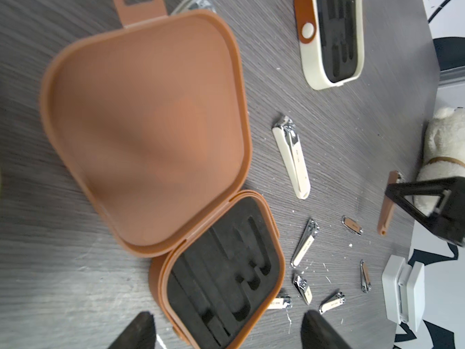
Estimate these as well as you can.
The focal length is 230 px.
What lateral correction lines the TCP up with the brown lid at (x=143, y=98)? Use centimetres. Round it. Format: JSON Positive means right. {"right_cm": -4}
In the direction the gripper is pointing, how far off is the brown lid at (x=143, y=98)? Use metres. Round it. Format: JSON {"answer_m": 0.06}
